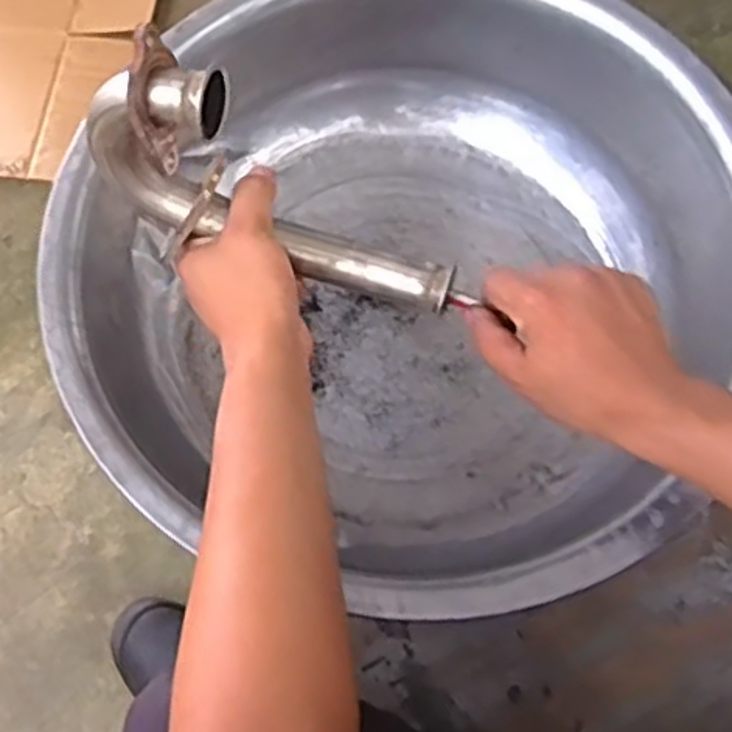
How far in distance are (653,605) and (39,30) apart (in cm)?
115.7

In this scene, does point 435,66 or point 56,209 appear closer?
point 56,209

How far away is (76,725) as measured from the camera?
980mm

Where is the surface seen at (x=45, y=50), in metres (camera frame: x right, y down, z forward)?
(-0.478, -0.471, 1.288)

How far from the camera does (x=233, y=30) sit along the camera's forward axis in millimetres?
694

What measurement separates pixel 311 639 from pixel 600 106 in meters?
0.492

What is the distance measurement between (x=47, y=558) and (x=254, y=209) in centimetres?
67.6

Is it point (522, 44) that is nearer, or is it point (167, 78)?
point (167, 78)

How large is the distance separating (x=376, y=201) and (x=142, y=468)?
0.351m

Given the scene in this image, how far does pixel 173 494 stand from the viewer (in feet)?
1.842

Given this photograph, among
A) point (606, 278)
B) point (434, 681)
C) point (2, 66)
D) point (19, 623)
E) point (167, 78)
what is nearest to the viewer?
point (167, 78)

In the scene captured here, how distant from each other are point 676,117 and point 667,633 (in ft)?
1.260

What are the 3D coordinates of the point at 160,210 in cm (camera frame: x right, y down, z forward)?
(-12.7, -9.6, 53.7)

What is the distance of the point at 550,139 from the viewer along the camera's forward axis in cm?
75.5

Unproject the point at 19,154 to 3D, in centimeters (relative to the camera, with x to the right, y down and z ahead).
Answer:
(-49.4, -30.1, 122.9)

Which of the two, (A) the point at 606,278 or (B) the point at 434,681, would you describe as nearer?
(A) the point at 606,278

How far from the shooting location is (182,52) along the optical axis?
0.681m

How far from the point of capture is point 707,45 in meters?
1.288

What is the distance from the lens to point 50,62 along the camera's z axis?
4.201ft

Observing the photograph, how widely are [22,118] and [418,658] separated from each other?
3.204 feet

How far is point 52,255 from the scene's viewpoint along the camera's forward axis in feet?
1.997

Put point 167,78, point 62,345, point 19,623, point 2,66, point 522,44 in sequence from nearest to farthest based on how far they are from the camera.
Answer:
point 167,78
point 62,345
point 522,44
point 19,623
point 2,66

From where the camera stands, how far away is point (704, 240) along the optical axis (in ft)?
2.313
